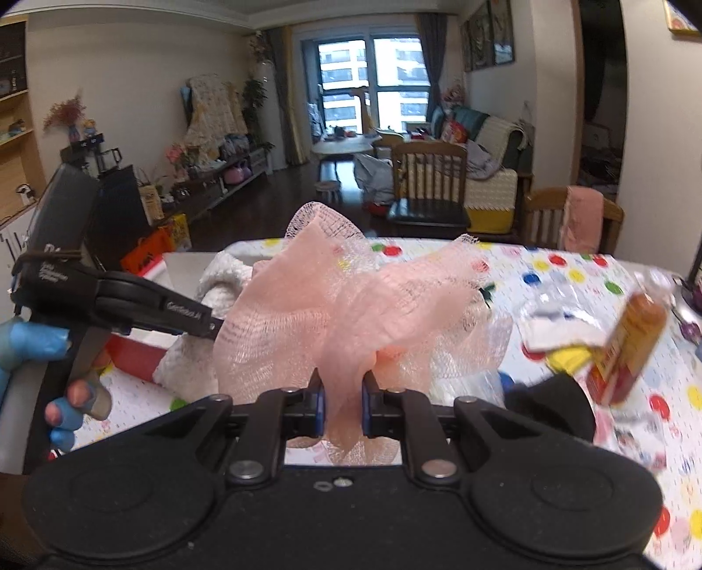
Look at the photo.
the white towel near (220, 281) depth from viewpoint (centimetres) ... 32
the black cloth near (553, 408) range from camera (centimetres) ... 28
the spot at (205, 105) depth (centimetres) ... 297
